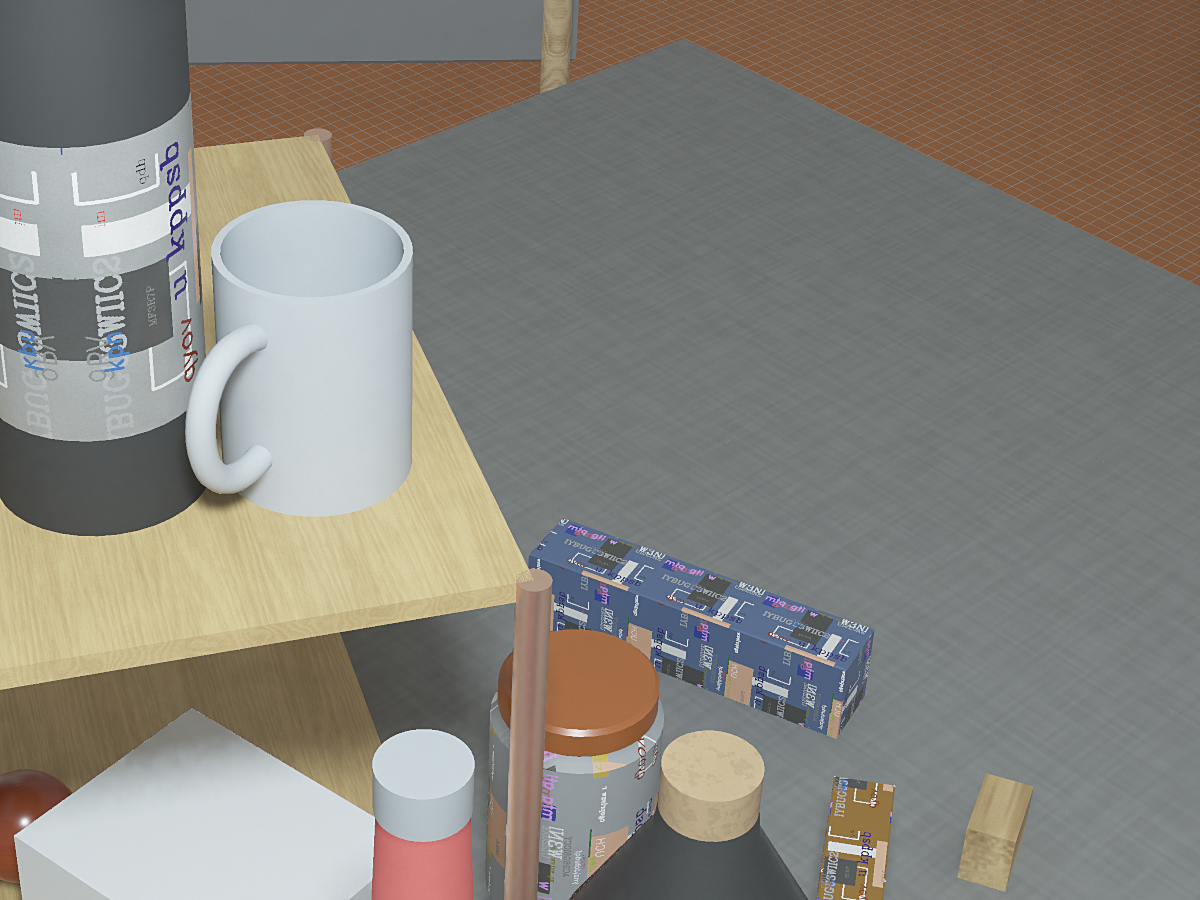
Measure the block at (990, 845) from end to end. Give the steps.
True span ~ 5.0 cm
Endpoints: (980, 883), (1010, 780)
Span in pixels = sqrt((1010 - 980)**2 + (883 - 780)**2) = 107 px
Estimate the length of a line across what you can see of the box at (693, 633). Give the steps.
True span ~ 5.7 cm
Endpoints: (677, 678), (715, 573)
Span in pixels = sqrt((715 - 677)**2 + (678 - 573)**2) = 112 px
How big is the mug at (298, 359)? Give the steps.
True span ~ 11.0 cm
Endpoints: (297, 515), (300, 201)
Span in pixels = sqrt((300 - 297)**2 + (515 - 201)**2) = 314 px
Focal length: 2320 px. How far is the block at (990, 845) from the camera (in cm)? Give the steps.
Distance from the camera = focal length * true span / span in pixels = 2320 * 5.0 / 107 = 108.4 cm
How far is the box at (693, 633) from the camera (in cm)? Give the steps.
Distance from the camera = focal length * true span / span in pixels = 2320 * 5.7 / 112 = 118.1 cm
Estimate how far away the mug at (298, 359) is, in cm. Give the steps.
Distance from the camera = focal length * true span / span in pixels = 2320 * 11.0 / 314 = 81.3 cm
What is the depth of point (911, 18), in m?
3.95
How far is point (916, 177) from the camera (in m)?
1.63
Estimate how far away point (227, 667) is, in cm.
115.5
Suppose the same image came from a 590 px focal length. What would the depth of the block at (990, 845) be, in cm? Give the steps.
Distance from the camera = focal length * true span / span in pixels = 590 * 5.0 / 107 = 27.6 cm
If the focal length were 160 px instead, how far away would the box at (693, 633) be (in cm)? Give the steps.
Distance from the camera = focal length * true span / span in pixels = 160 * 5.7 / 112 = 8.1 cm
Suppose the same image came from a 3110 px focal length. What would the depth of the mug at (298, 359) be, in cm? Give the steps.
Distance from the camera = focal length * true span / span in pixels = 3110 * 11.0 / 314 = 108.9 cm
